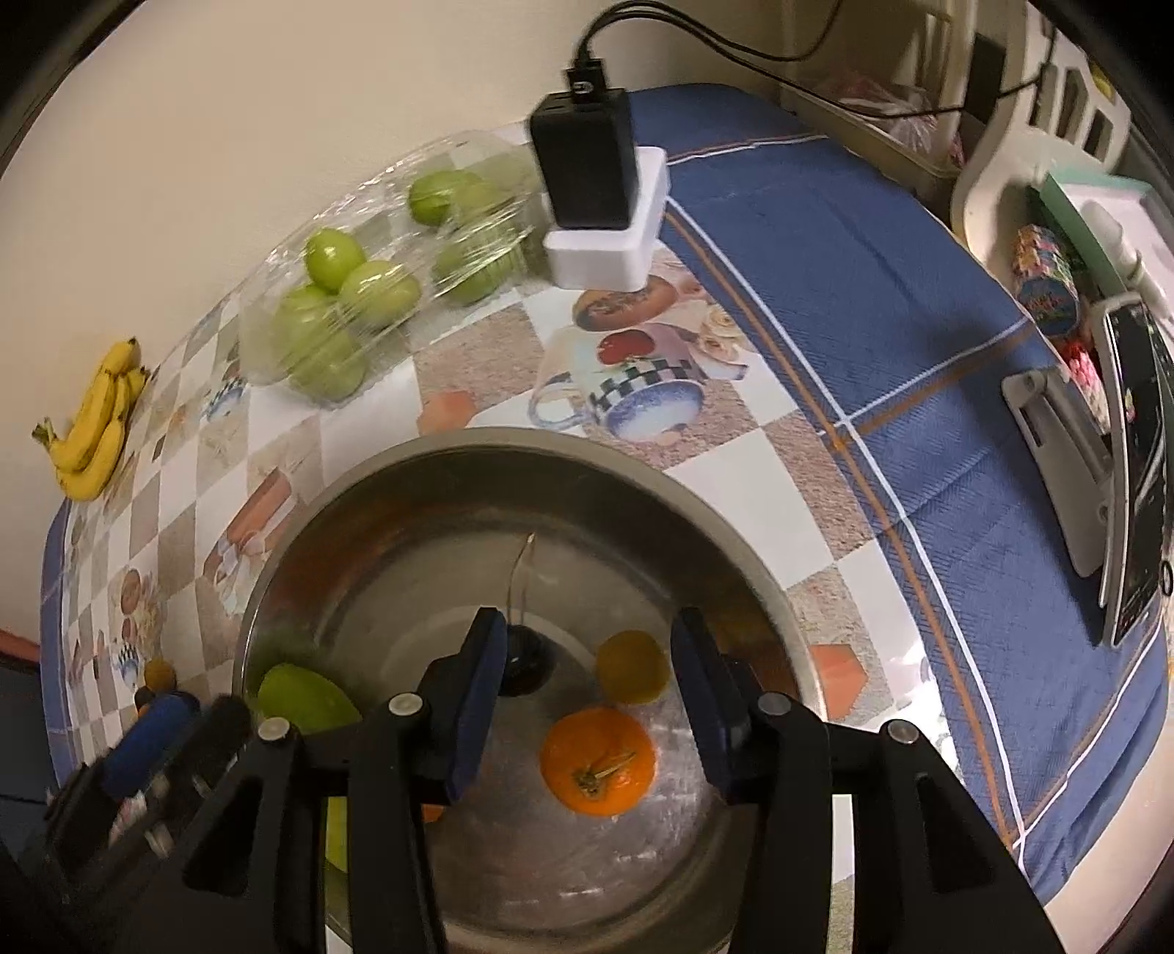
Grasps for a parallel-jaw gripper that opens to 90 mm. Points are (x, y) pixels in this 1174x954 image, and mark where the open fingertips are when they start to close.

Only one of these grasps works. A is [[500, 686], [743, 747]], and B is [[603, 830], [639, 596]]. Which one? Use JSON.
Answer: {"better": "B", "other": "blocked"}

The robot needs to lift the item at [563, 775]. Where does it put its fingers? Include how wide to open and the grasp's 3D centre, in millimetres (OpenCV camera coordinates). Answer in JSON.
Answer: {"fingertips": [[561, 819], [676, 608]], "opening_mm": 87, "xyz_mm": [11, 73, 138]}

